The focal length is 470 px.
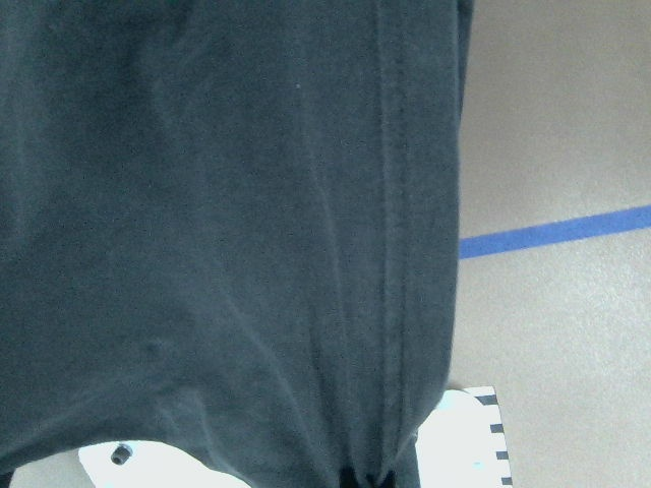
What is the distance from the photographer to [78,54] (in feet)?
0.634

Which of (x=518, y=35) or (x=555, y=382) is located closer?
(x=518, y=35)

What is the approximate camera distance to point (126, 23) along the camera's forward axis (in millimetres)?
187

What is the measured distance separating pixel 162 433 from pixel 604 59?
264mm

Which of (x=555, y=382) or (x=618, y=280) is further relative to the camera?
(x=555, y=382)

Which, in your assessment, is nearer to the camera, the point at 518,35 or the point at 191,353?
the point at 518,35

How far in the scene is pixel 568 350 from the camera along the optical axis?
235 mm

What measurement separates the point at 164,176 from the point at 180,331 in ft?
0.233

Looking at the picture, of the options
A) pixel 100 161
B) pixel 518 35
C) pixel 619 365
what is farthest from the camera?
pixel 619 365

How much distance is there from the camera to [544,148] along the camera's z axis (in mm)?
202

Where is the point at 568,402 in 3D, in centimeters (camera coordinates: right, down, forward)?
(12.6, 8.3, 24.5)

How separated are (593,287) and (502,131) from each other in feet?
0.285

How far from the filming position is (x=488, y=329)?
23.9 centimetres

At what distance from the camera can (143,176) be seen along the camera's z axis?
0.202 metres

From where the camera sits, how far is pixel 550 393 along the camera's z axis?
0.245 meters

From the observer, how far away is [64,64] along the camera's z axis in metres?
0.195

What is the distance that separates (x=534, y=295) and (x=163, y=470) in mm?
247

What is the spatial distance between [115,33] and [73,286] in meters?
0.116

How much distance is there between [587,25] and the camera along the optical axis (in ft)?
0.600

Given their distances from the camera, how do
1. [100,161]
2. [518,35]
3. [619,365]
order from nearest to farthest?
1. [518,35]
2. [100,161]
3. [619,365]

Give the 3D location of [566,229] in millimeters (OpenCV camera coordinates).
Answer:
(109, -6, 214)

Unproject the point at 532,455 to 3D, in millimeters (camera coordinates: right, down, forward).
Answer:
(114, 118, 260)

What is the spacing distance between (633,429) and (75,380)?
0.284 meters
